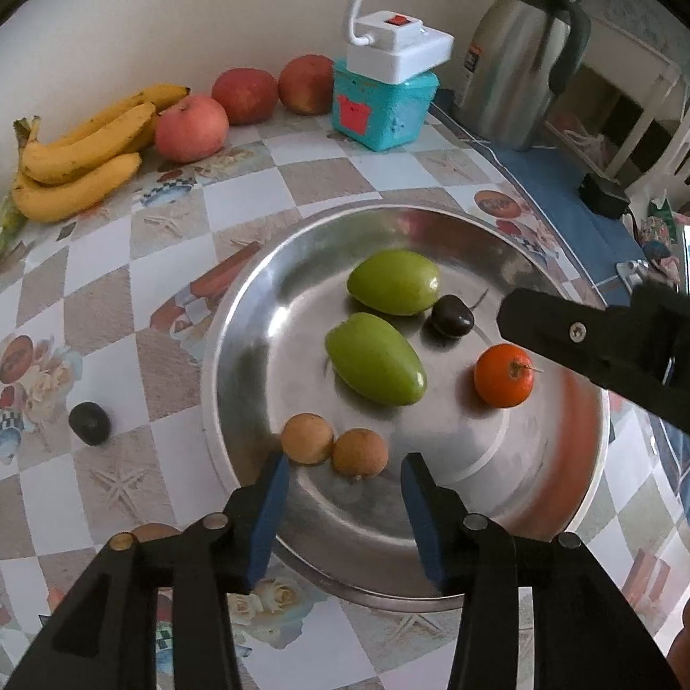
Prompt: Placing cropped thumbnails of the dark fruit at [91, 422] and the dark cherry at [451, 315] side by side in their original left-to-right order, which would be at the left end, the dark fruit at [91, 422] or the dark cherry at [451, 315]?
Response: the dark fruit

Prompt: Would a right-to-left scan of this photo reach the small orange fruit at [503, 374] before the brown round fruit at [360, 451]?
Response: yes

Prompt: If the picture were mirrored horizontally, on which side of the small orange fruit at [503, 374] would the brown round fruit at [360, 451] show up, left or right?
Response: right

